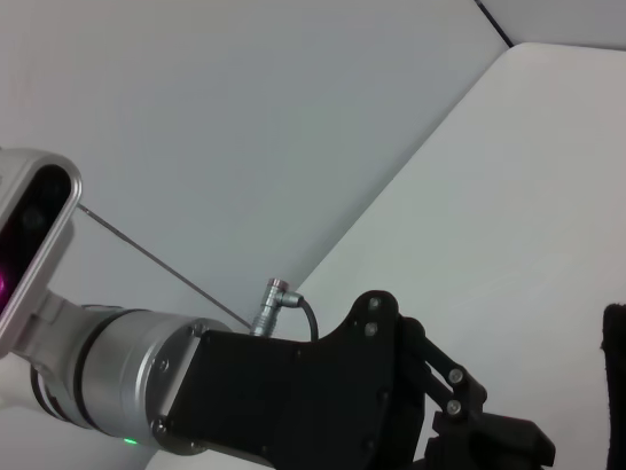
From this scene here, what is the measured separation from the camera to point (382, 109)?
0.729 metres

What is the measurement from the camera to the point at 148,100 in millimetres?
638

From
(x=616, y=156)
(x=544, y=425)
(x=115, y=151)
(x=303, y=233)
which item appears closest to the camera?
(x=544, y=425)

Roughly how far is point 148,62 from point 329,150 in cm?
20.2

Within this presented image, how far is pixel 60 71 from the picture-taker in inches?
23.71

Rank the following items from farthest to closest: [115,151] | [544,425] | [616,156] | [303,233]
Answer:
[303,233], [115,151], [616,156], [544,425]

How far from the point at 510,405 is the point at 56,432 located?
1.535 ft

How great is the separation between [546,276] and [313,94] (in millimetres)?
309

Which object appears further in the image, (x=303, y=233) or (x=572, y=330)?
(x=303, y=233)

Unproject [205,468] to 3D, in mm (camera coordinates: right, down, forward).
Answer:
(-99, 216, 646)

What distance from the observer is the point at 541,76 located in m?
0.660

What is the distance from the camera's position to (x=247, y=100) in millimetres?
673

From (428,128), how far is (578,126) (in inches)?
7.98

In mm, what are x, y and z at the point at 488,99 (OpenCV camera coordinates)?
(176, -136, 699)

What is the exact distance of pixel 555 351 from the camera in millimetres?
456

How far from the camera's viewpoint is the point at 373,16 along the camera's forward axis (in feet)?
2.288

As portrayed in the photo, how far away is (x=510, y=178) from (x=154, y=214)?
0.333m

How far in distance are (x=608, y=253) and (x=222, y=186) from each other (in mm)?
366

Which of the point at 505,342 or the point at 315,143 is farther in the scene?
the point at 315,143

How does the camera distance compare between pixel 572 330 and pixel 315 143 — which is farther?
pixel 315 143

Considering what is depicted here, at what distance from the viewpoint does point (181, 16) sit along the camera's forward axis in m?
0.628

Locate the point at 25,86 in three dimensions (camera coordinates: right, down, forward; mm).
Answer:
(-245, -127, 596)

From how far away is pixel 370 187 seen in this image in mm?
754
